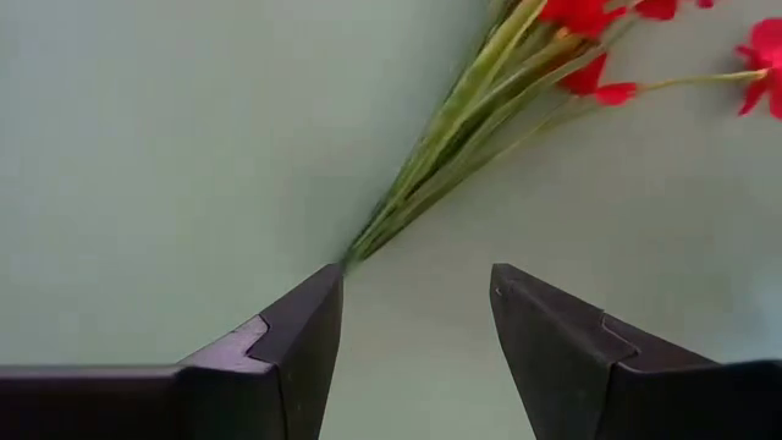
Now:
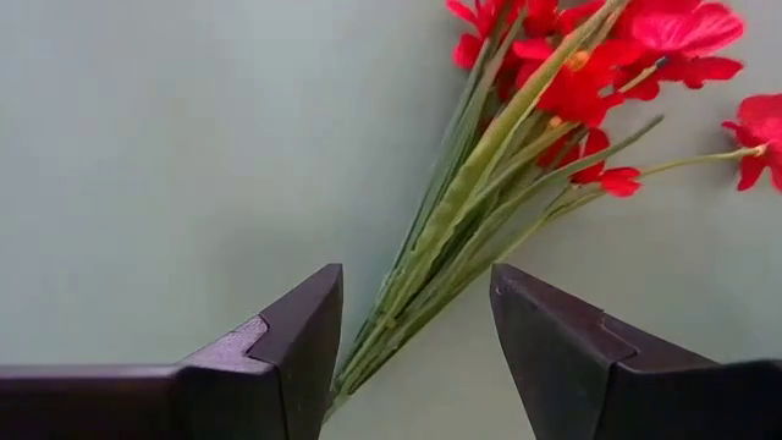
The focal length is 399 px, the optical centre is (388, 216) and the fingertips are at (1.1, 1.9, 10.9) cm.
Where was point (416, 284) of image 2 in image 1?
[424, 170]
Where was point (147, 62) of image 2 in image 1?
out of view
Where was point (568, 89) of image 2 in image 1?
[576, 2]
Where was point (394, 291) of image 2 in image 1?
[403, 176]
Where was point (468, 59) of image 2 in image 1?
out of view
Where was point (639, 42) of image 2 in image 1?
out of view
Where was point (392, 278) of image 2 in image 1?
[403, 166]
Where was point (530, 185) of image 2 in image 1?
[530, 86]
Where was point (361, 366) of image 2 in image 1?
[372, 236]
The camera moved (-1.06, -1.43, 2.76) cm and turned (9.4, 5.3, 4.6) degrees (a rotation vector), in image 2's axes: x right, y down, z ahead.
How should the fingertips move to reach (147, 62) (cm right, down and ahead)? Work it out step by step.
In image 1: out of view, so can't triangulate
Depth ≈ 15.7 cm
Right of the camera = (x - centre x) × depth / focal length = (147 - 388) × 15.7 / 399 = -9.5 cm
Down from the camera = (y - centre y) × depth / focal length = (62 - 216) × 15.7 / 399 = -6.1 cm
Offset = (right, down, depth) - fingertips = (-9.5, -6.1, 15.7) - (1.1, 1.9, 10.9) = (-10.6, -8.0, 4.8) cm
Is that point where the fingertips would close? no
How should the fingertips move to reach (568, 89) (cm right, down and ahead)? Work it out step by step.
In image 1: (576, 2)
Lens distortion: small
With the camera's turn undone = (576, 2) rotated by (-9.4, -5.3, -4.6) degrees = (508, 75)
Disparity in x = 508 - 568 = -60 px
Pixels from centre = 508 - 388 = 120 px
Depth = (focal length × move right - pixels from centre × move ahead) / disparity = (399 × (-1.06) - 120 × 2.76) / (-60) = (-422.94 - 331.2) / (-60) = -754.14 / (-60) = 12.6 cm
Right of the camera = (x - centre x) × depth / focal length = (568 - 388) × 12.6 / 399 = 5.7 cm
Down from the camera = (y - centre y) × depth / focal length = (89 - 216) × 12.6 / 399 = -4.0 cm
Offset = (right, down, depth) - fingertips = (5.7, -4.0, 12.6) - (1.1, 1.9, 10.9) = (4.6, -5.9, 1.7) cm
Is that point where the fingertips would close? no
